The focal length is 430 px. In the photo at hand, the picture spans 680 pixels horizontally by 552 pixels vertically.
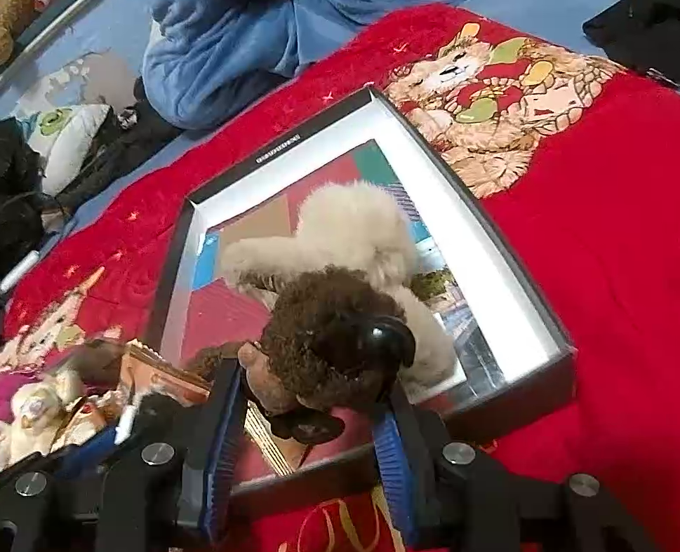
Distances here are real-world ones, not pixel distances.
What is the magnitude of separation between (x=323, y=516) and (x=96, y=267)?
0.512m

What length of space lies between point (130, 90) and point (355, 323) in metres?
1.321

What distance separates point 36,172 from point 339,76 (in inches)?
36.76

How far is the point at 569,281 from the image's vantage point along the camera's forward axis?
18.0 centimetres

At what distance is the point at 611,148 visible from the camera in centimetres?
21.3

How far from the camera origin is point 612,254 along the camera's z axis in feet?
0.573

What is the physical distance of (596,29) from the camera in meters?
0.320

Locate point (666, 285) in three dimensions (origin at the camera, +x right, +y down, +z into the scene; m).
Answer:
(0.142, 0.006, 0.148)

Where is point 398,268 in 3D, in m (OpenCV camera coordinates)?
(0.028, -0.003, 0.205)

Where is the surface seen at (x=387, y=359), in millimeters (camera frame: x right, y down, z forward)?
(11, 20, 100)

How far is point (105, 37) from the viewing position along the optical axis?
3.267ft

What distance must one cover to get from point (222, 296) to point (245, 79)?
1.848 ft

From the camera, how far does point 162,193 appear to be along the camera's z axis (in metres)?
0.594

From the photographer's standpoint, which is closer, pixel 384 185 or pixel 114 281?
pixel 384 185

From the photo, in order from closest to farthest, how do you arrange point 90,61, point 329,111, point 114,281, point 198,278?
point 198,278
point 329,111
point 114,281
point 90,61

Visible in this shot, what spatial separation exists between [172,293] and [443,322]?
20.9 cm

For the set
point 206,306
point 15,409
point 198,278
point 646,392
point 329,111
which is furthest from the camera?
point 329,111

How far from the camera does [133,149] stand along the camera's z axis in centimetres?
88.6

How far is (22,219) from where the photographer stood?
32.74 inches

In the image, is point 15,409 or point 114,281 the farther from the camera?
point 114,281

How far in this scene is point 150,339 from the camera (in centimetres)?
26.2

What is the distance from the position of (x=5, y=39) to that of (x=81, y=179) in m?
0.555

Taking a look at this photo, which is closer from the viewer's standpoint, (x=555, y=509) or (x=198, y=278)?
(x=555, y=509)
